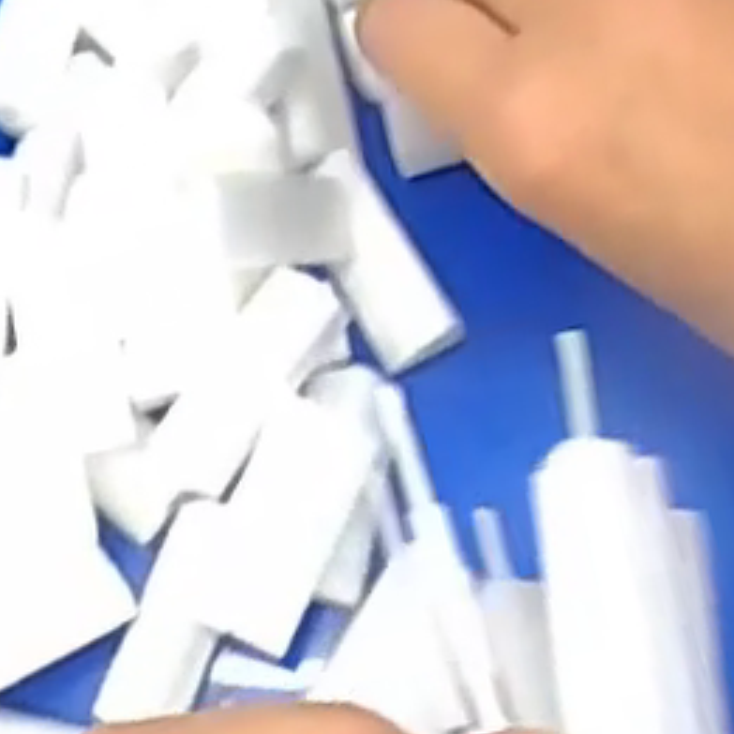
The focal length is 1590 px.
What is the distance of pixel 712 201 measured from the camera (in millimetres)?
249

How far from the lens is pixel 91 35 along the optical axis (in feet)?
1.102

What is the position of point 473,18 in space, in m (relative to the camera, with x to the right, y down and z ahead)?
(0.019, -0.061, 0.277)

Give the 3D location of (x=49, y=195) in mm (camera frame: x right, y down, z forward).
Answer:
(-66, -36, 325)

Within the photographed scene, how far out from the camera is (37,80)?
334 mm

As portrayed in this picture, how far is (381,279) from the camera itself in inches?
12.97

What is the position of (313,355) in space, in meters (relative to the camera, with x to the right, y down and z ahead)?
(-0.011, -0.002, 0.315)

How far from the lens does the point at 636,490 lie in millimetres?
214

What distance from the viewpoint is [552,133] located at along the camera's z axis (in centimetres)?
25.5

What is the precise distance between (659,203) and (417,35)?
0.193ft

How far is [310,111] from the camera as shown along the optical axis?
0.336m

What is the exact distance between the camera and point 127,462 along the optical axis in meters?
0.311

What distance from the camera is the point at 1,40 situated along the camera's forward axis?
33.3cm
